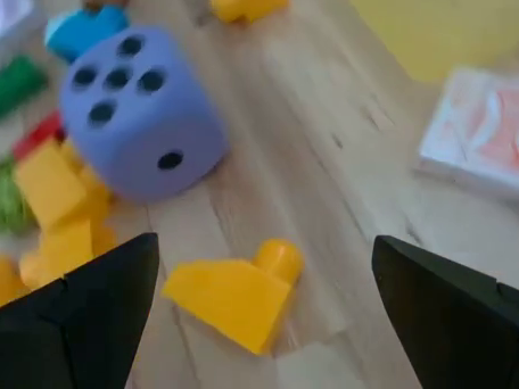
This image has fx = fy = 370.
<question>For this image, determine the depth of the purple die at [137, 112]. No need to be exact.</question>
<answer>Roughly 8 inches from the viewpoint.</answer>
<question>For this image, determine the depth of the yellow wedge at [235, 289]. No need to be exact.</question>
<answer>Roughly 8 inches from the viewpoint.</answer>
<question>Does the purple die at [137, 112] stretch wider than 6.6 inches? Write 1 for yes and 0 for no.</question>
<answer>0</answer>
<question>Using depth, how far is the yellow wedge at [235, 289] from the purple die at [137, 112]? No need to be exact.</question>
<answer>About 4 inches, straight-line.</answer>
